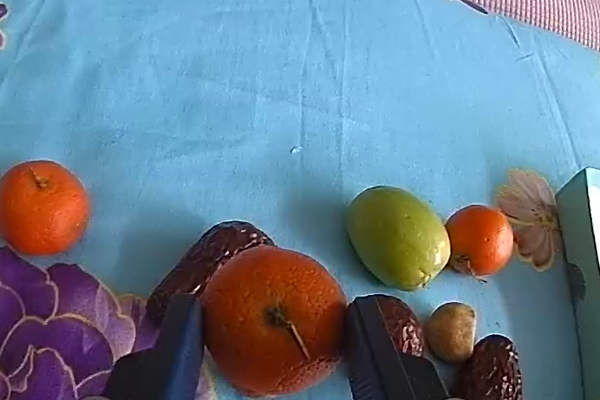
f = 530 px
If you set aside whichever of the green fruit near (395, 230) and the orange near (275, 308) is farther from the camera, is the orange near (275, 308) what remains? yes
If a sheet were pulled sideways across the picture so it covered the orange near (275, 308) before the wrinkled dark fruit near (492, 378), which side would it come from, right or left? left
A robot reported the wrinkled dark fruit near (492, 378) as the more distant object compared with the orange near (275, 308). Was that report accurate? yes
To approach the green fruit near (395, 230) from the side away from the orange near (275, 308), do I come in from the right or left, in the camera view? right
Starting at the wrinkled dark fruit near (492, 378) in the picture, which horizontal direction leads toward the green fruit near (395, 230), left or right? left
